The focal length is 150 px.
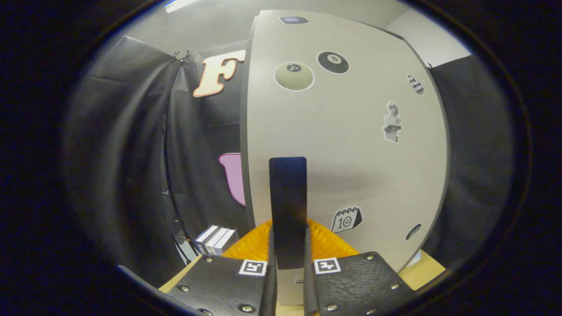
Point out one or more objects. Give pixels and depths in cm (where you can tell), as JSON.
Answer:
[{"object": "cabinet door", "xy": [343, 140], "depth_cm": 16.0}, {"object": "wooden tabletop", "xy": [425, 271]}, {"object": "dark vertical handle", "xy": [288, 210], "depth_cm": 12.4}]

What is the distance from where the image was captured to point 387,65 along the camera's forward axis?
0.501ft

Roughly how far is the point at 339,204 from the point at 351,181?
0.115 feet

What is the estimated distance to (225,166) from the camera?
2.118ft

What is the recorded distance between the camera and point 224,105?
635 millimetres

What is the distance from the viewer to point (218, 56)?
0.614 metres

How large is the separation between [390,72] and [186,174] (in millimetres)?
851

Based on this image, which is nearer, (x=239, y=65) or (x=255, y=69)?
(x=255, y=69)

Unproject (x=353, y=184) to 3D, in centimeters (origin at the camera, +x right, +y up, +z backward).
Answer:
(8.5, -3.6, -16.4)

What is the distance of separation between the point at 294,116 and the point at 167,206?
2.881 ft

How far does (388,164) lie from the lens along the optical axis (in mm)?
164

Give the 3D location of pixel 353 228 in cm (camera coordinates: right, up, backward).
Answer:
(9.6, -10.9, -16.8)

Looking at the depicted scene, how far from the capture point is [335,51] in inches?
6.01

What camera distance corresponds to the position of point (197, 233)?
0.661 metres

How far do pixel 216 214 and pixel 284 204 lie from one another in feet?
2.242

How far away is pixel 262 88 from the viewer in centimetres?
15.4

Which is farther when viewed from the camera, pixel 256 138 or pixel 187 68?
pixel 187 68

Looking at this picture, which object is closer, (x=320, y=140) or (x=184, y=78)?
(x=320, y=140)
